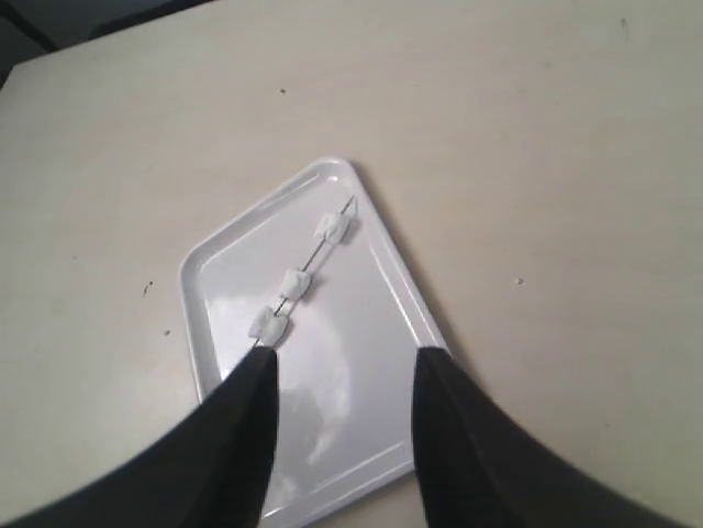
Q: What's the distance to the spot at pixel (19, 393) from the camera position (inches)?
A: 22.1 inches
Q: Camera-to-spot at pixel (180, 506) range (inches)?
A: 2.4 inches
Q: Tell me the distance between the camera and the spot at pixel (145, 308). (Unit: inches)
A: 20.6 inches
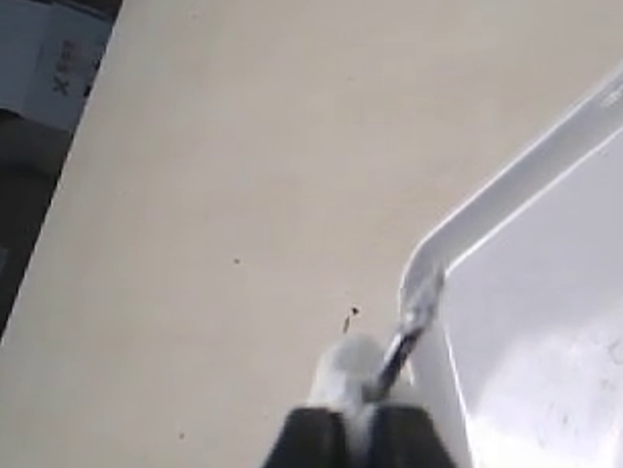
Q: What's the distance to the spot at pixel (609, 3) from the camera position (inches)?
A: 16.4 inches
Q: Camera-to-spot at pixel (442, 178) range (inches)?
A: 18.6 inches
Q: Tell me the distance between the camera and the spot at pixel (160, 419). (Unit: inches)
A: 25.0 inches
